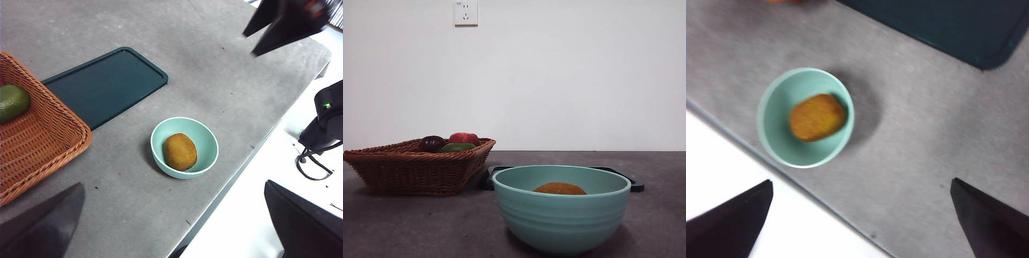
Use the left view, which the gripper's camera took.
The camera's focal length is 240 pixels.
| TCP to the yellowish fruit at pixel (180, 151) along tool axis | 28 cm |
